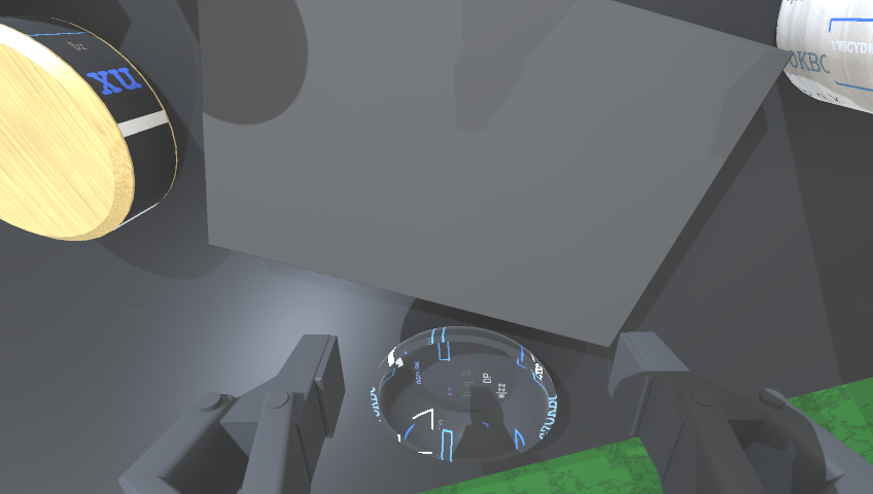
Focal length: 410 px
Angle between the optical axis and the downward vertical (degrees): 30
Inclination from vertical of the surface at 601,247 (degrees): 90
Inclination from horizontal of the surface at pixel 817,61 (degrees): 90
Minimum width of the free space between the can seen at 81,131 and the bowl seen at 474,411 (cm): 13
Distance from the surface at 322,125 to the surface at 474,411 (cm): 18
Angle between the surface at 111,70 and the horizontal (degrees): 90
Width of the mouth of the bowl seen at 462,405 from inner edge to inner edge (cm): 9
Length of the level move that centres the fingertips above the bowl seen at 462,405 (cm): 9
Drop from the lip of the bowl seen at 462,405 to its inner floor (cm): 2
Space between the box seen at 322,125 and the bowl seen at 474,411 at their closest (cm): 1
